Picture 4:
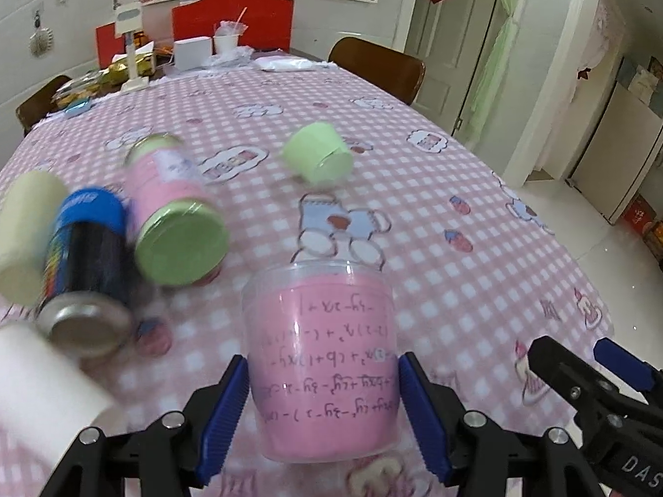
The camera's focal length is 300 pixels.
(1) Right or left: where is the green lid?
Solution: Left.
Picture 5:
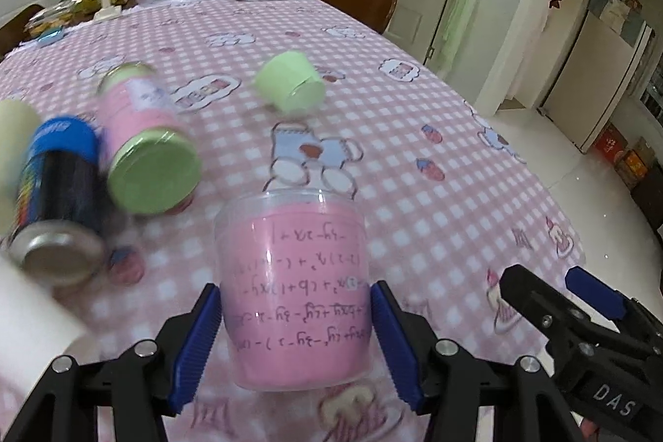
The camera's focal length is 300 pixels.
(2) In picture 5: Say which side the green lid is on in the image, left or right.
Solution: Left.
